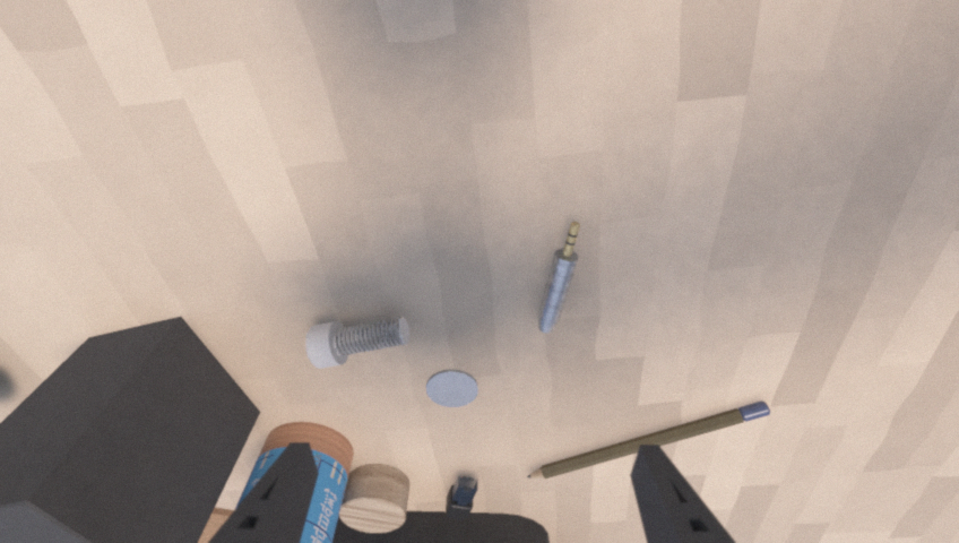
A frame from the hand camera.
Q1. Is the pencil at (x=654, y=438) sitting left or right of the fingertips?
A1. My answer: right.

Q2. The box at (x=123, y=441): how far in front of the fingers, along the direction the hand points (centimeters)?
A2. The box at (x=123, y=441): 3.8 centimeters.

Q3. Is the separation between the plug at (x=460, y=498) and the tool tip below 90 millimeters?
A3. No.

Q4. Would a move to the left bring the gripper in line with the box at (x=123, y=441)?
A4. Yes.

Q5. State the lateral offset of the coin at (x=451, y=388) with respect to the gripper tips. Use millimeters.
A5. 12 millimeters to the left.

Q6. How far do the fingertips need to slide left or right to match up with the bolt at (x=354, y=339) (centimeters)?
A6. Close to 5.0 centimeters to the left.

